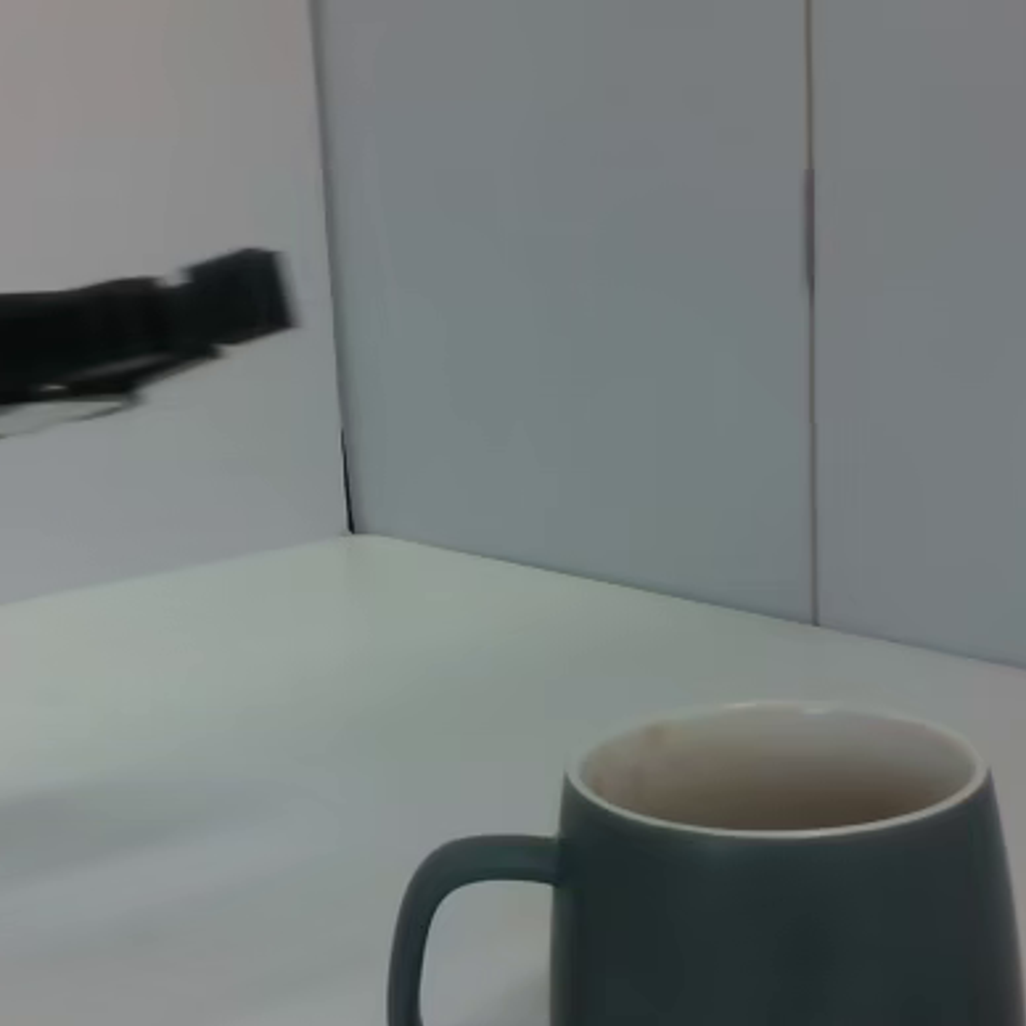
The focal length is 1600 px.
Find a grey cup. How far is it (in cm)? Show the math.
Pixel: (794, 995)
Edge pixels: (390, 986), (1022, 986)
Span in pixels = 1022 - 390 = 632 px
Real span ~ 12.3 cm
Distance = focal length * real span / span in pixels = 1600 * 12.3 / 632 = 31.1 cm
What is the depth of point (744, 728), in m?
0.348
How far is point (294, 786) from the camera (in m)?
0.596
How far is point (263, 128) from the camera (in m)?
0.994
